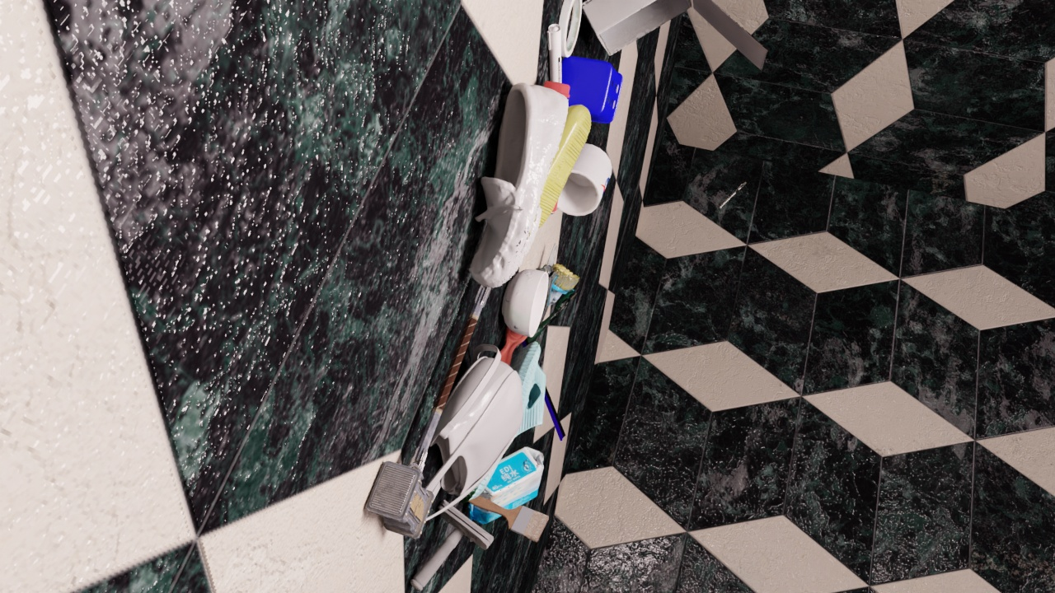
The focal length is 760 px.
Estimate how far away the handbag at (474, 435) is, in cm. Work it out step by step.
Edge pixels: (518, 374), (429, 517)
True span across the line of sight: about 22.1 cm
Apparent span = sqrt((518 - 429)^2 + (517 - 374)^2) = 168 px
Depth = focal length * true span / apparent span = 760 * 22.1 / 168 = 100.0 cm
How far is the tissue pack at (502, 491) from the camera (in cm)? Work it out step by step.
Edge pixels: (535, 449), (483, 525)
True span across the line of sight: about 15.4 cm
Apparent span = sqrt((535 - 483)^2 + (525 - 449)^2) = 92 px
Depth = focal length * true span / apparent span = 760 * 15.4 / 92 = 127.2 cm
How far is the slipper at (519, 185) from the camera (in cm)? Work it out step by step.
Edge pixels: (540, 85), (488, 288)
True span across the line of sight: about 24.7 cm
Apparent span = sqrt((540 - 488)^2 + (288 - 85)^2) = 210 px
Depth = focal length * true span / apparent span = 760 * 24.7 / 210 = 89.4 cm
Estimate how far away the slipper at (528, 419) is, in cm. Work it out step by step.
Edge pixels: (526, 344), (485, 488)
True span across the line of sight: about 23.0 cm
Apparent span = sqrt((526 - 485)^2 + (488 - 344)^2) = 150 px
Depth = focal length * true span / apparent span = 760 * 23.0 / 150 = 116.5 cm
